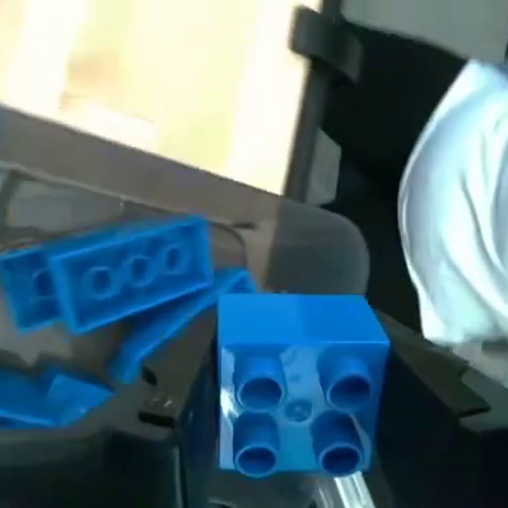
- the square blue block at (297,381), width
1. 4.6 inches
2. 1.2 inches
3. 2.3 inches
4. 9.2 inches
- 2
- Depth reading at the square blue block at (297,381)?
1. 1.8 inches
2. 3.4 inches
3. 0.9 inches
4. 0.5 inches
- 2
